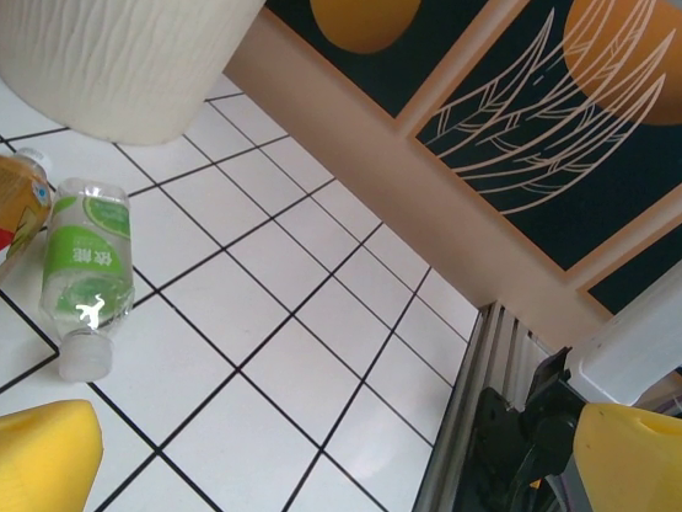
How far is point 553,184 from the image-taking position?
701 millimetres

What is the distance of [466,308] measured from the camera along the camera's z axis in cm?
72.9

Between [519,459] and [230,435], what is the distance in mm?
293

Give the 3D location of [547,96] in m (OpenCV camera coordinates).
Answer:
(0.280, -0.216, 0.659)

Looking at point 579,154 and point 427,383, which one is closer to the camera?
point 427,383

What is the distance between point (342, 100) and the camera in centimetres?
77.1

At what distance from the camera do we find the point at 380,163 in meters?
0.79

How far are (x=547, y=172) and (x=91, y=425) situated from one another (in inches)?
28.11

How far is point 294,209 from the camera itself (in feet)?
2.08

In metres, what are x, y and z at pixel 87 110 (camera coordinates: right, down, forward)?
(-0.254, -0.146, 0.476)

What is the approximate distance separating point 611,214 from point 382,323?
0.37 metres

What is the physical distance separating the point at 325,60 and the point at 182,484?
24.87 inches

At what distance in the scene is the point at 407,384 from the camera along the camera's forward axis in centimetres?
54.0

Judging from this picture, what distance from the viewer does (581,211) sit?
0.70 metres

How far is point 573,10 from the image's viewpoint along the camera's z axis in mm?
609

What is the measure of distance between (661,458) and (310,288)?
48.5 cm

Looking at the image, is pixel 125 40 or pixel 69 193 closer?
pixel 69 193

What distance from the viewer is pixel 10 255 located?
322 millimetres

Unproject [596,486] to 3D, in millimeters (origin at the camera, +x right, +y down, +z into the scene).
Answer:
(47, 42, 90)

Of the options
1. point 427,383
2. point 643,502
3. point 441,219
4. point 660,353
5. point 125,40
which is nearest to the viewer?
point 643,502

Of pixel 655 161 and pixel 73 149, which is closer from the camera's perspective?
pixel 73 149

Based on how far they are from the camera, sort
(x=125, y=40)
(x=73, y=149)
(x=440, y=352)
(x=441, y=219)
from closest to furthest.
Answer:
1. (x=125, y=40)
2. (x=73, y=149)
3. (x=440, y=352)
4. (x=441, y=219)

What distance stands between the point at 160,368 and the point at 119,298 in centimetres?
7.0
